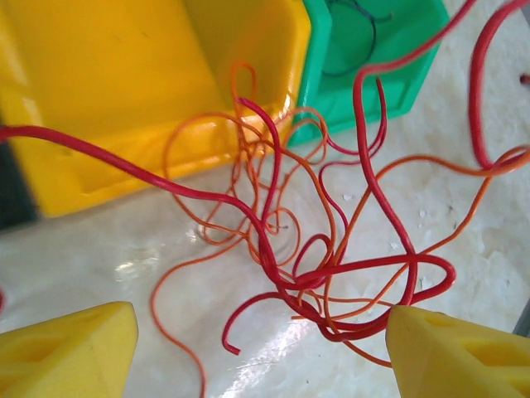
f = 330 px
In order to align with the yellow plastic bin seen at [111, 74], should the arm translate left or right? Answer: Left
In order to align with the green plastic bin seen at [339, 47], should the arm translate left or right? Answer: Right
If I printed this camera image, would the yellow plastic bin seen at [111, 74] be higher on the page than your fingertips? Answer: Yes
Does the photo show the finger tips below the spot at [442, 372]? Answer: No
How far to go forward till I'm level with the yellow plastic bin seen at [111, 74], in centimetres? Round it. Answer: Around 11 centimetres
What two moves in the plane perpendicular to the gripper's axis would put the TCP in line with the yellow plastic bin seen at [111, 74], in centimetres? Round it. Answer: 8 centimetres to the left / 6 centimetres up
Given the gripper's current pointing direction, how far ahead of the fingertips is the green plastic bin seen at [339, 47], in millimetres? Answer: Around 216 millimetres
